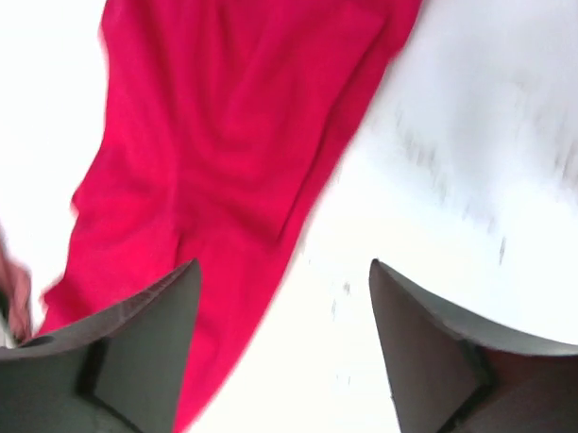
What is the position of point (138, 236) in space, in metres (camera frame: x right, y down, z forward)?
(-0.130, 0.017, 0.317)

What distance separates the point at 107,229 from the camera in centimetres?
33.5

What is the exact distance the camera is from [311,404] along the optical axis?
0.911ft

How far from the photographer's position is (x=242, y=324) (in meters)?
0.29

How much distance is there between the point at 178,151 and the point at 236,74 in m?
0.07

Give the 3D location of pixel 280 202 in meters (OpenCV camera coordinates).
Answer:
(-0.005, -0.009, 0.248)

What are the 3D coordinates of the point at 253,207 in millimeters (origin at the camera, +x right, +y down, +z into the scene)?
(-25, -7, 257)

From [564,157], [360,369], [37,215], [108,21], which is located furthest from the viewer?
[37,215]

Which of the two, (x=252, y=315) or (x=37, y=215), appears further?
(x=37, y=215)

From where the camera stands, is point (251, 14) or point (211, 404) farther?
point (211, 404)

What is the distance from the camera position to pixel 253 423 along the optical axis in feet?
1.02

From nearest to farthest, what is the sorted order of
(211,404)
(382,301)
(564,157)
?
(382,301) < (564,157) < (211,404)

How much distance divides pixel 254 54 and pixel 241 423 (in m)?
0.30

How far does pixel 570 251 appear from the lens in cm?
18.2

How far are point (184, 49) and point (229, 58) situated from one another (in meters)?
0.03

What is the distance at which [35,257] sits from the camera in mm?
421

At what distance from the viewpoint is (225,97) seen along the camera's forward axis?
24.7 cm

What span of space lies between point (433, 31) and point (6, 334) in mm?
547

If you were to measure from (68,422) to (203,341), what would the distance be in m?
0.26

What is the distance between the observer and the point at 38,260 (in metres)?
0.42

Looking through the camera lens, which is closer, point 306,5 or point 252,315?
point 306,5

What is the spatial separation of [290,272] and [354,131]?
107mm

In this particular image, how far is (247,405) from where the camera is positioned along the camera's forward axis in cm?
31.0
